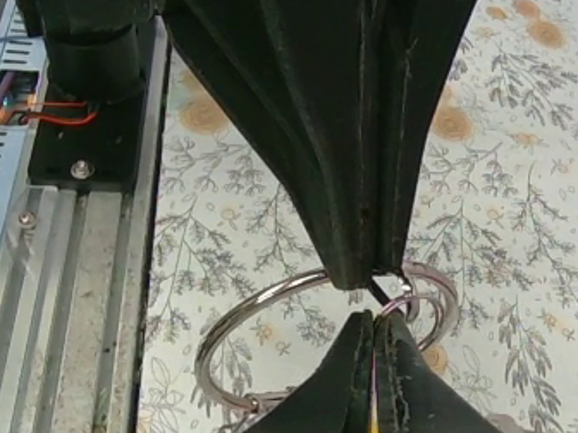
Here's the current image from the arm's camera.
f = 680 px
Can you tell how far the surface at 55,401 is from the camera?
~40 cm

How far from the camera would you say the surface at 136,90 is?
~53 cm

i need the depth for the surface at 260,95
~15 cm

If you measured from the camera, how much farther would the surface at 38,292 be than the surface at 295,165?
~28 cm

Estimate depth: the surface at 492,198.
~52 cm

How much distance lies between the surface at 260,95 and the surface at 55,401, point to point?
~31 cm

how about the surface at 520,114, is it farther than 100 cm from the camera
No

